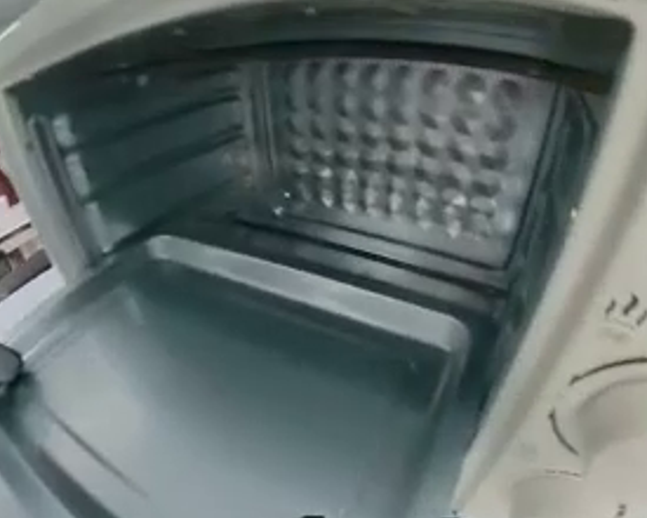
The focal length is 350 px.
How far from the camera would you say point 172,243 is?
around 31.4 centimeters
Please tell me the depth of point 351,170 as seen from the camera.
around 38.0 centimeters
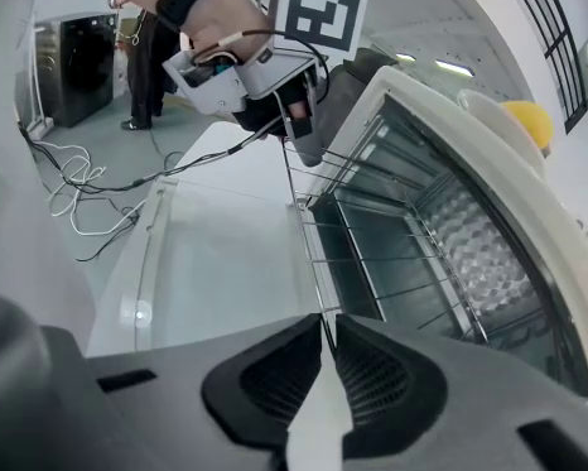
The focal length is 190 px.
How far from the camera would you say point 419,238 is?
around 33.4 centimeters
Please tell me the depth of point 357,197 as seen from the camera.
around 30.8 centimeters
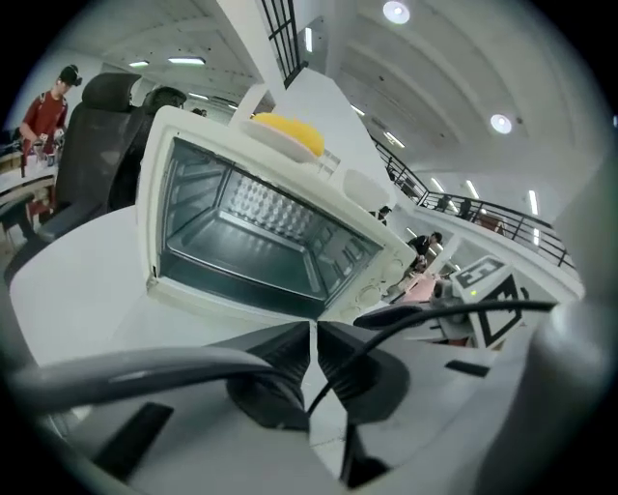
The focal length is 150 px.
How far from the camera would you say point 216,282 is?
around 22.4 centimeters
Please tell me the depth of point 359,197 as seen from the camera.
around 23.7 centimeters
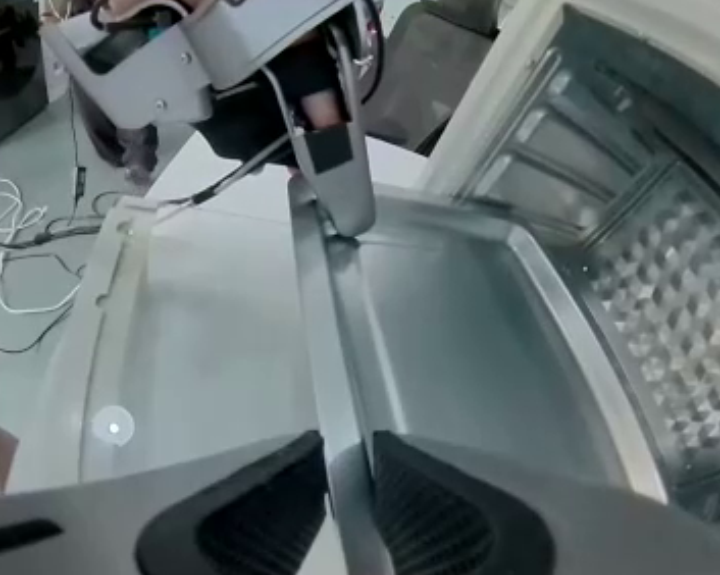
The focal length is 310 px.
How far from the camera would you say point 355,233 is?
around 17.4 centimeters
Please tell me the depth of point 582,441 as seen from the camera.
around 15.0 centimeters
